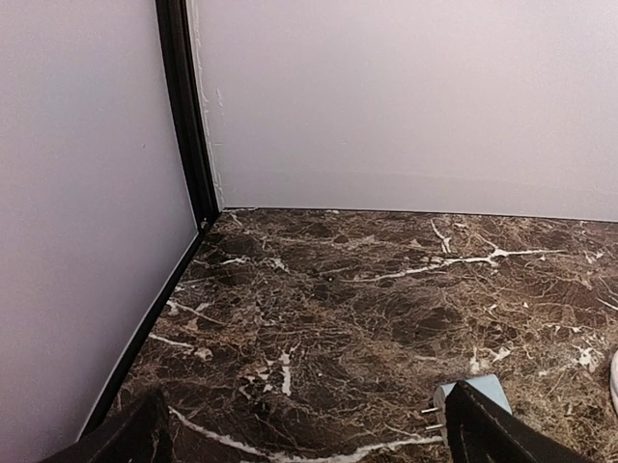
Input: Does the surface at [278, 299] or the surface at [28, 166] sit farther from the camera?
(A) the surface at [28, 166] (B) the surface at [278, 299]
Output: B
Input: Does the surface at [97, 419] or the surface at [530, 279] sit farther from the camera?
(A) the surface at [97, 419] (B) the surface at [530, 279]
Output: B
Input: Does the surface at [176, 179] or the surface at [471, 359] sit farther from the camera?
(A) the surface at [176, 179] (B) the surface at [471, 359]
Output: A
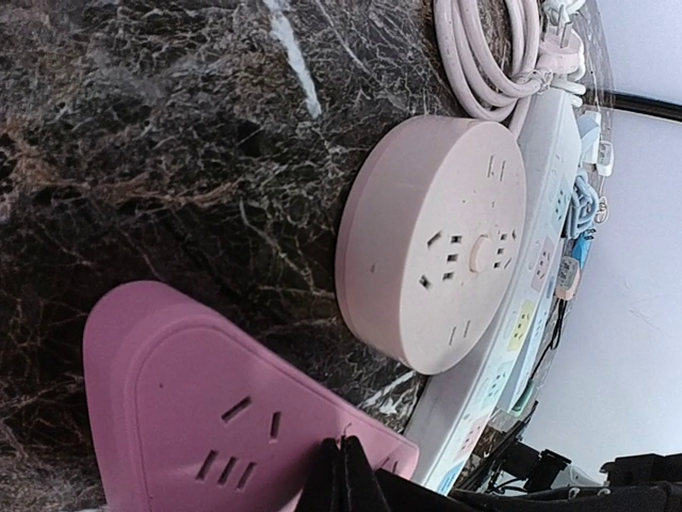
Input: Does the surface at [23, 369] or the surface at [272, 51] sit farther from the camera?
(A) the surface at [272, 51] (B) the surface at [23, 369]
Output: A
Input: Does the surface at [215, 66] or the surface at [604, 107] sit farther from the camera?
(A) the surface at [604, 107] (B) the surface at [215, 66]
Output: A
